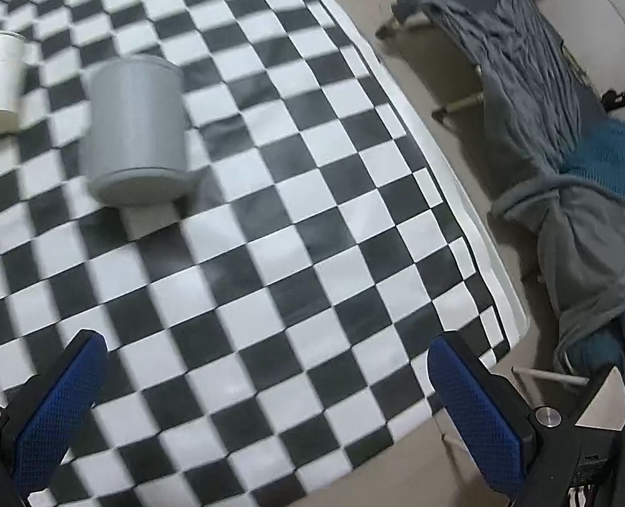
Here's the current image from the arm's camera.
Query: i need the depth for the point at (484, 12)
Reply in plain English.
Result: Its depth is about 113.4cm.
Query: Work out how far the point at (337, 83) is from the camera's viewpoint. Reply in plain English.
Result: It's roughly 37.0cm from the lens.
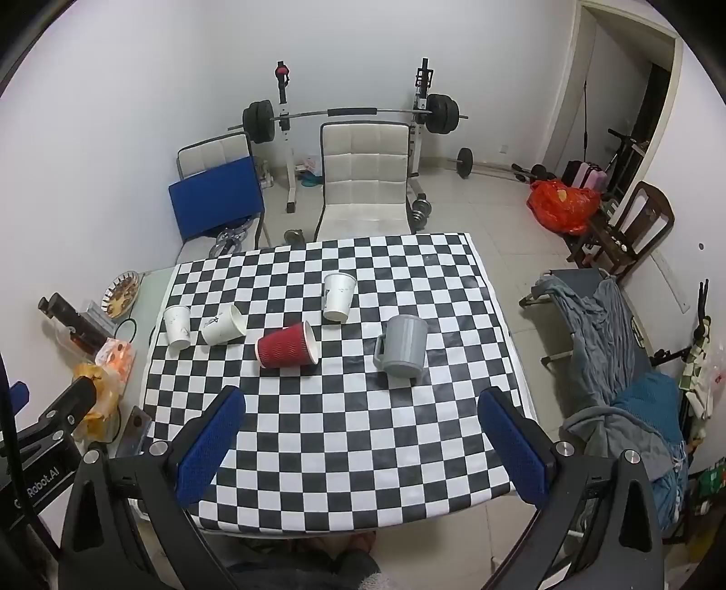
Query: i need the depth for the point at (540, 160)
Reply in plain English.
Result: Its depth is about 227.3cm.
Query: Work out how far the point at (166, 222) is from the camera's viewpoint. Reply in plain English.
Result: It's roughly 103.9cm from the lens.
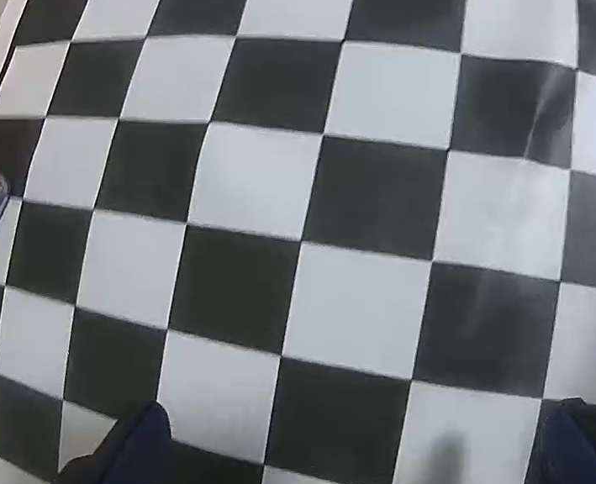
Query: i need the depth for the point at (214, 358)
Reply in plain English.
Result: Its depth is about 18.1cm.
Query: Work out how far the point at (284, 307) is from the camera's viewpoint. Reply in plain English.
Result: It's roughly 17.8cm from the lens.
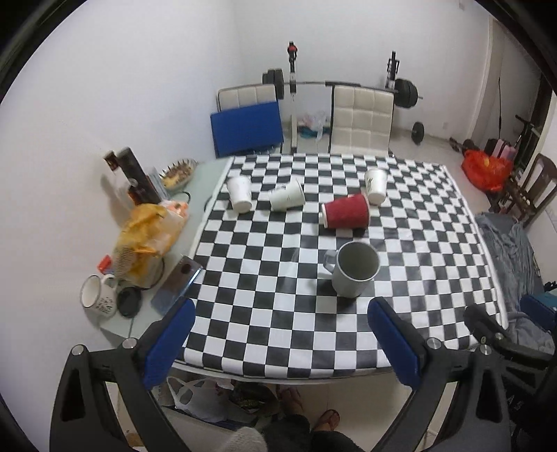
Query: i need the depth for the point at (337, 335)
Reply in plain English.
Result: Its depth is about 38.3cm.
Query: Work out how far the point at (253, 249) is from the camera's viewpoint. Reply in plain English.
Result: It's roughly 52.1cm from the lens.
